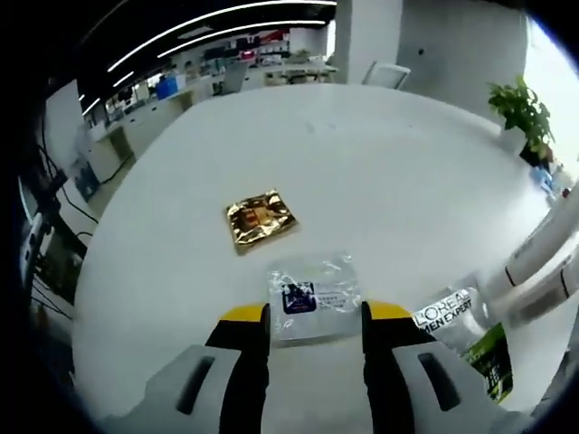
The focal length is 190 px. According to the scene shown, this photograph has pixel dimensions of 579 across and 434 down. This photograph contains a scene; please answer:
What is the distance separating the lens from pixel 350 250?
165 mm

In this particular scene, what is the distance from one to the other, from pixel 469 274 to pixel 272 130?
1.236 ft

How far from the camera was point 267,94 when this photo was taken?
0.57 meters

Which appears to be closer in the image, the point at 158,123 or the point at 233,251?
the point at 233,251

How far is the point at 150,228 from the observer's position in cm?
18.3

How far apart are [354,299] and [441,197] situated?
185mm

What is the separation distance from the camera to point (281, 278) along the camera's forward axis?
0.489ft

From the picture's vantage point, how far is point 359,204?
0.20 metres

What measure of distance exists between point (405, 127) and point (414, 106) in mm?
329

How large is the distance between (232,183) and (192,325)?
0.17 meters

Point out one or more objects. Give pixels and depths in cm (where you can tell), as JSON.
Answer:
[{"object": "gold sachet", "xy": [261, 219], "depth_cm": 18.7}, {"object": "white bottles", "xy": [543, 262]}, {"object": "blue label", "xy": [308, 294], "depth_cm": 14.0}]

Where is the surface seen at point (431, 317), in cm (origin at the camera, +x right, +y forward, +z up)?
(9.9, 11.9, -7.8)

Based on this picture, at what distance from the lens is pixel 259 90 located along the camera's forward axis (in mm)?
645

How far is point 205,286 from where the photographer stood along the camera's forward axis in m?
0.14

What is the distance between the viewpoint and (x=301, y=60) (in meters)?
2.85

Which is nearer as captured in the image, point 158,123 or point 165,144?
point 165,144

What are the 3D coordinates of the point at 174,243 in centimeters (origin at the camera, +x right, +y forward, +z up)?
(-14.7, 16.9, -2.3)
